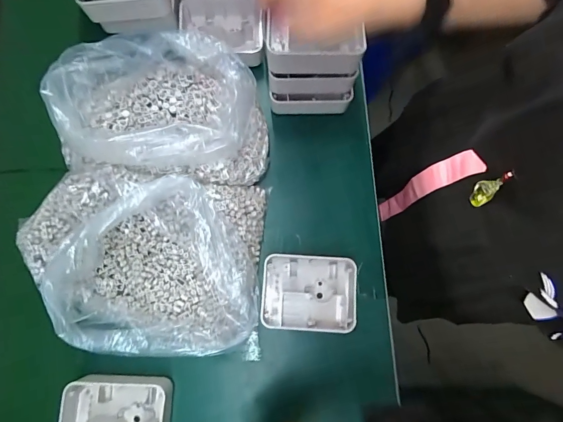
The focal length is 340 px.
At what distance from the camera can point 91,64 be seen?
0.478 metres

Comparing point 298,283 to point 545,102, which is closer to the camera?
point 545,102

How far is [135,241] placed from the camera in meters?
0.478

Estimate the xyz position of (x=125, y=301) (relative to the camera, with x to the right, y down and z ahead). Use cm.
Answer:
(-21.7, 12.5, 47.5)

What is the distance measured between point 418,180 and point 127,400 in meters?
0.491

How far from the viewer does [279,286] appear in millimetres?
499

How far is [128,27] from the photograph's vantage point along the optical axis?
0.532m

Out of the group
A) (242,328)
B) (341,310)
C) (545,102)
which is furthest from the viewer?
(341,310)

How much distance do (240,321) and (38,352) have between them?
0.658 metres

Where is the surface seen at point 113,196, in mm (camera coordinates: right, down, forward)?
(-230, -19, 468)

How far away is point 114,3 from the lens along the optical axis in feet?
1.598

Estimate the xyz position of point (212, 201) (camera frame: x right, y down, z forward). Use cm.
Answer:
(-9.3, -1.3, 46.5)

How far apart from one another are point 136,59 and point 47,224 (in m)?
0.266

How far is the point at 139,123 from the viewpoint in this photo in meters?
0.520

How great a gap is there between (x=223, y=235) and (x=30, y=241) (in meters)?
0.252

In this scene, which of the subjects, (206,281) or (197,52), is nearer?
(206,281)

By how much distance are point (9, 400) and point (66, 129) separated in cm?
65.8

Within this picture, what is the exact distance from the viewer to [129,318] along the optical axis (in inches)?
17.70

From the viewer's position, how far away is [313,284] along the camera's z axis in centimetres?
49.9

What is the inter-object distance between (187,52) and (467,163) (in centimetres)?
40.4

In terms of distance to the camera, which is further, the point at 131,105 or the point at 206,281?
the point at 131,105

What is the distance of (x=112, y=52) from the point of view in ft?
1.598

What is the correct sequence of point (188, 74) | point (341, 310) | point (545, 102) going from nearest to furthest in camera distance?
1. point (545, 102)
2. point (341, 310)
3. point (188, 74)
